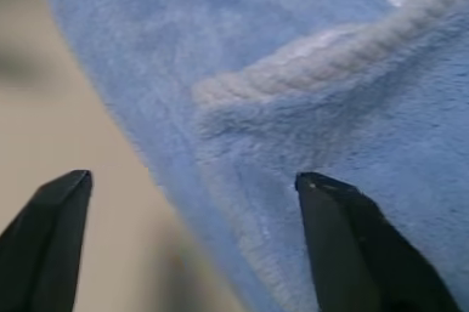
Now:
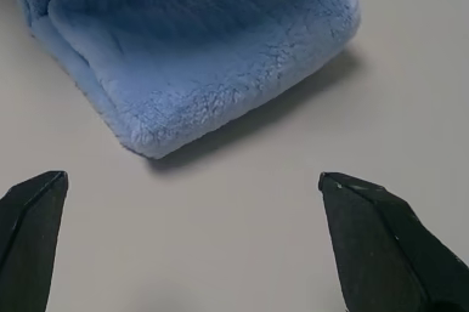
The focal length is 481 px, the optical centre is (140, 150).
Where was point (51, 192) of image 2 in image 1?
on the gripper
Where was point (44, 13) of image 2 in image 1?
moved
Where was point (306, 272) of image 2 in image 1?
out of view
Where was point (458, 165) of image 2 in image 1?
out of view
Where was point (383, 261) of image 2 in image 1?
on the gripper
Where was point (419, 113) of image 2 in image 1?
out of view
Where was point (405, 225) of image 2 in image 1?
on the gripper
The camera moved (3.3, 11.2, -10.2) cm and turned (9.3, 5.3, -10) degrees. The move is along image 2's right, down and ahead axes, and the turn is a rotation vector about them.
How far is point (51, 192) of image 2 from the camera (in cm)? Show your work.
Match in image 1: it moves with the camera, so can't triangulate
Depth: about 10.6 cm
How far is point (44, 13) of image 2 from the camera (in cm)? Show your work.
Match in image 1: it moved, so can't triangulate
Depth: about 23.7 cm
